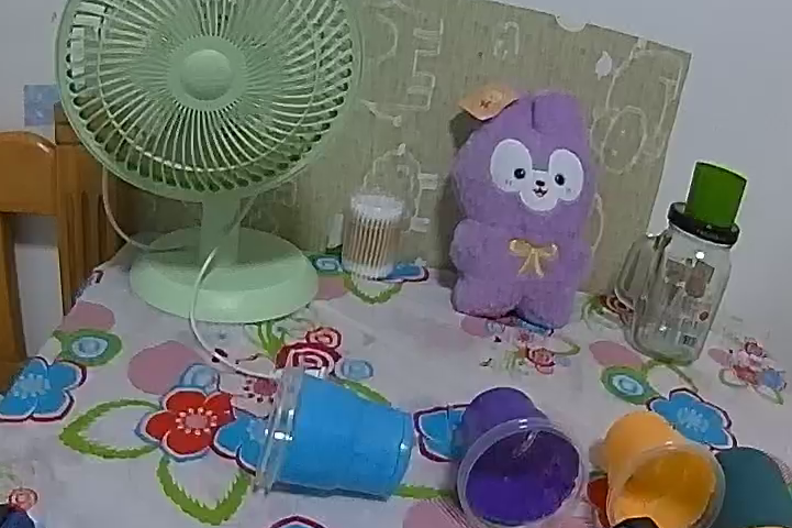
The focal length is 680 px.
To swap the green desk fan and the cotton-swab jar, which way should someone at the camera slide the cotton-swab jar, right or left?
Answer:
Left.
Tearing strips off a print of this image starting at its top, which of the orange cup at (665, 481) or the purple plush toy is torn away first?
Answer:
The purple plush toy.
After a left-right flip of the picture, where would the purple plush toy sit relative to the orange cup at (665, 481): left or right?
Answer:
Right.
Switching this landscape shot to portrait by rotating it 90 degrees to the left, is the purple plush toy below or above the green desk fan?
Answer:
Above.
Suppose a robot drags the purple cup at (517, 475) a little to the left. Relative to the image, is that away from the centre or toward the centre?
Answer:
Toward the centre.
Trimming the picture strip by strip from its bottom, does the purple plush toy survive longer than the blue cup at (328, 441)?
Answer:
Yes.
